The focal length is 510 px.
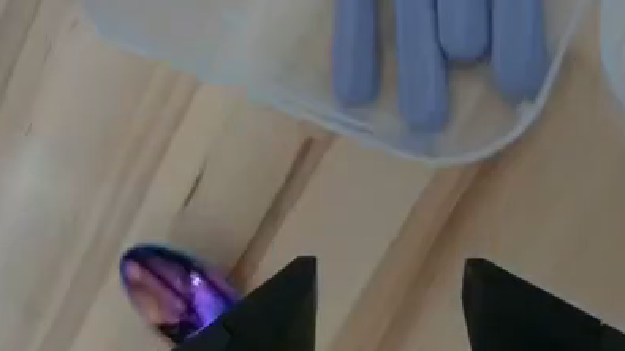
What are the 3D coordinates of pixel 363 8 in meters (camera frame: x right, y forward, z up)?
(0.019, 0.193, 0.062)

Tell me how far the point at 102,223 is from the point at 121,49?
8.5 centimetres

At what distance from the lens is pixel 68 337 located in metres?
0.266

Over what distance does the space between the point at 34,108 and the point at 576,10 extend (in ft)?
0.852

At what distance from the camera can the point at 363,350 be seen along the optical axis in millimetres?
200

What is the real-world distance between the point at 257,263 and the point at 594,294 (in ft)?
0.432

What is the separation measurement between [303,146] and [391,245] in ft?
0.179

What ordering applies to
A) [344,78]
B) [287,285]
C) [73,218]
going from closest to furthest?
[287,285]
[344,78]
[73,218]

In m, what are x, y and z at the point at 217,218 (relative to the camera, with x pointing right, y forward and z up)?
(-0.041, 0.229, -0.019)

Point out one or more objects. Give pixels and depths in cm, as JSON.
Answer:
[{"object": "loose purple spoon", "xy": [173, 288], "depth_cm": 21.9}]

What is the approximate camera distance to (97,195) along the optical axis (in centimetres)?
25.9

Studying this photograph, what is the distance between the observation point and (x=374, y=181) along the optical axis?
20.0cm

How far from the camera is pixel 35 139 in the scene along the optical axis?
27.8 cm

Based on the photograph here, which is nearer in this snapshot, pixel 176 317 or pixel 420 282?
pixel 420 282

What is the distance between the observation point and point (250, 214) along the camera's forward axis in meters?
0.222

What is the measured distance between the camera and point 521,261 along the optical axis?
17.6cm

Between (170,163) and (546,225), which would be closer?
(546,225)

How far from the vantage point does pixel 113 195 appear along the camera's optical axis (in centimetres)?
25.5
